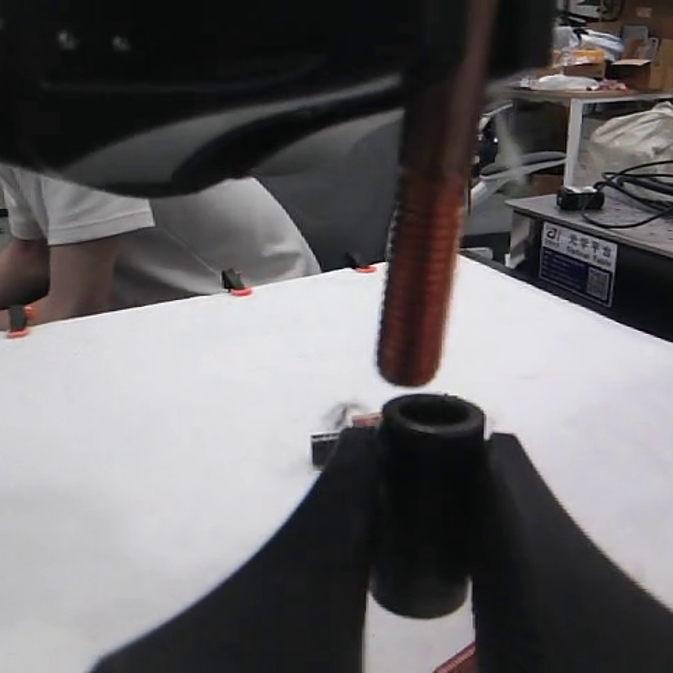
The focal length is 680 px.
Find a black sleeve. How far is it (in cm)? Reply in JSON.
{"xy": [426, 504], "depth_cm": 10.3}
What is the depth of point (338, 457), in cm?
10.6
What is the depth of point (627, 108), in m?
3.485
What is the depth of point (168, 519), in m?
0.369
